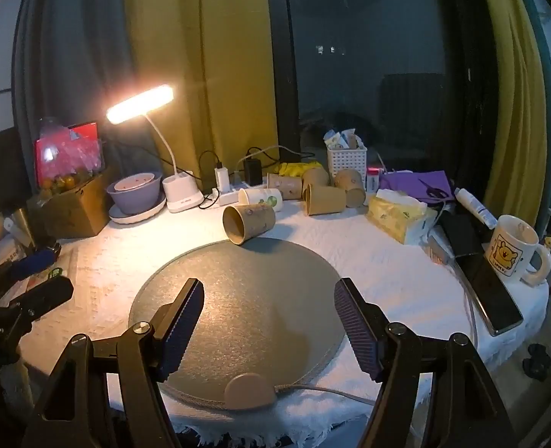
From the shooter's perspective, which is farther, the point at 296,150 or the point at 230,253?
the point at 296,150

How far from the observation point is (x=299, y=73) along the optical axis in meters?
0.56

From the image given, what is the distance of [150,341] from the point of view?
2.67 inches

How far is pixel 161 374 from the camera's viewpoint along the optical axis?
5.9 cm

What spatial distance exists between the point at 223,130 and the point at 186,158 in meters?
0.12

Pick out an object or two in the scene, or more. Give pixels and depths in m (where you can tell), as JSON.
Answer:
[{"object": "mug", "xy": [516, 250]}, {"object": "purple bowl", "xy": [135, 193], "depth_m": 0.496}, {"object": "white paper cup", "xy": [263, 198], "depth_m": 0.437}, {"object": "phone", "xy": [489, 294]}, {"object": "lit desk lamp", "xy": [141, 103], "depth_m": 0.371}, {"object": "mat", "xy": [234, 313], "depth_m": 0.284}]

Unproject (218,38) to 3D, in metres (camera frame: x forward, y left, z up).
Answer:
(0.410, 0.130, 0.435)

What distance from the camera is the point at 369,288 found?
0.919 ft

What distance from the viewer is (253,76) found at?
0.49m

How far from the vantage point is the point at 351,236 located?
1.217 ft

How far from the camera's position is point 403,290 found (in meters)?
0.26

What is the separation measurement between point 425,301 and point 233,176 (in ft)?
1.76

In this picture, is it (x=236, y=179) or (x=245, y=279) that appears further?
(x=236, y=179)

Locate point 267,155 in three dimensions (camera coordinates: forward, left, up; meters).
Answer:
(0.603, 0.020, 0.182)

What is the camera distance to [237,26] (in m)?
0.40

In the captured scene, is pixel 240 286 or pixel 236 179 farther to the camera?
pixel 236 179

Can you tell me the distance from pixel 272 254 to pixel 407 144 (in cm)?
74.0

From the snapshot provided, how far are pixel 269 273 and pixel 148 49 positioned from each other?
0.56m
